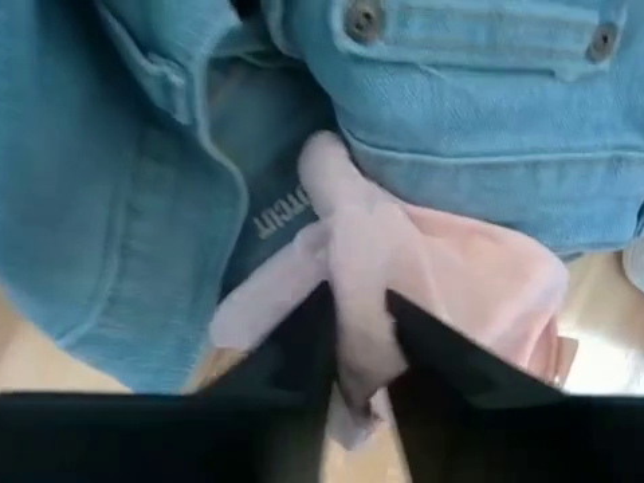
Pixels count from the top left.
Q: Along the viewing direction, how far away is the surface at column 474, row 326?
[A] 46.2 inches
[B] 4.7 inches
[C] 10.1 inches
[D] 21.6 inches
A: B
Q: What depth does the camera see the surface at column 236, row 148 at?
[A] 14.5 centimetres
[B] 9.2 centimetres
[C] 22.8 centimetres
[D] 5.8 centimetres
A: A
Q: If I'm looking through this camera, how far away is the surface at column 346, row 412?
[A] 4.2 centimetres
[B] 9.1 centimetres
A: B
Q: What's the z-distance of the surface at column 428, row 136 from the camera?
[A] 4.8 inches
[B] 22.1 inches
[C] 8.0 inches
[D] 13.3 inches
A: A
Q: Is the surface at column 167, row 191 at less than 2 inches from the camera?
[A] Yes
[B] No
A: B
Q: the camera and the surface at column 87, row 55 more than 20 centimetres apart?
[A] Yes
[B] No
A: B
